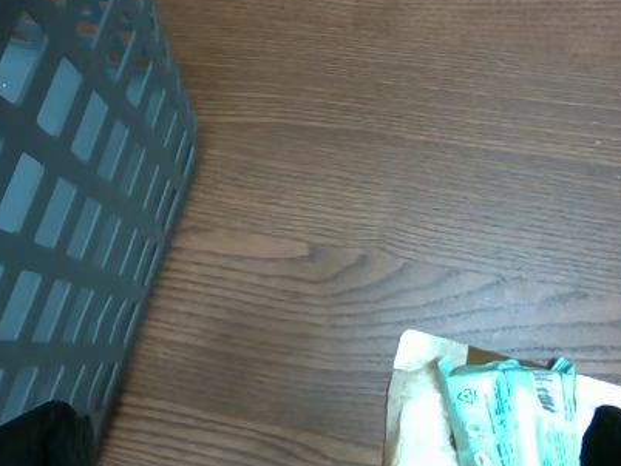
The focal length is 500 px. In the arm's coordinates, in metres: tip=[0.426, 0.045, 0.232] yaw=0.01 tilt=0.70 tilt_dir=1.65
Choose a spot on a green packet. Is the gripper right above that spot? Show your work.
Green packet: pixel (512, 400)
Going straight down, the gripper lands at: (343, 396)
Offset right in the picture ≈ 0.097 m
Offset up in the picture ≈ -0.001 m
Picture right, in the arm's axes = (cos(yaw), sin(yaw)) = (cos(0.01), sin(0.01)) = (1.000, 0.010)
Picture up, in the arm's axes = (-sin(yaw), cos(yaw)) = (-0.010, 1.000)
Move = offset right * picture right + offset up * picture up = 0.097 * (1.000, 0.010) + (-0.001) * (-0.010, 1.000) = (0.097, 0.000) m
Target = tip + move = (0.426, 0.045) + (0.097, 0.000) = (0.523, 0.045) m
Distance to move = sqrt(0.097^2 + 0.000^2) = 0.097 m
Lined up (within 0.02 m)? 0.097 >= 0.02, so no
